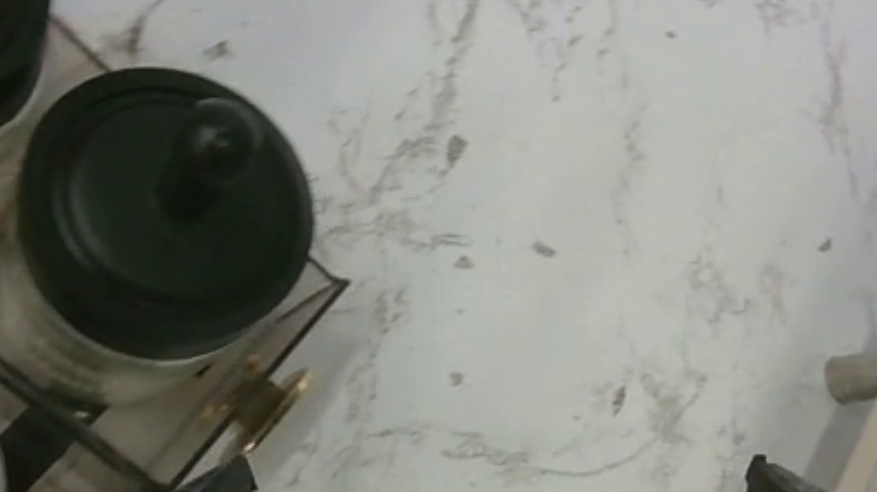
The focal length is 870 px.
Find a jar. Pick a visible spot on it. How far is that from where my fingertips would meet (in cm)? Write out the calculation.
Where the fingertips would meet: pixel (496, 484), depth ≈ 14.9 cm
Jar: pixel (164, 216), depth ≈ 18.2 cm
Ahead = object depth - fingertip depth = 18.2 - 14.9 = 3.3 cm
Right of the fingertips ≈ -7.1 cm
Down from the fingertips ≈ -5.2 cm
Straight-line distance = √(ahead² + right² + down²) = √(3.3² + (-7.1)² + (-5.2)²) = 9.4 cm
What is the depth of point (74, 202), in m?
0.177
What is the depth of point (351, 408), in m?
0.320
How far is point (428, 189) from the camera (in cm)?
35.1
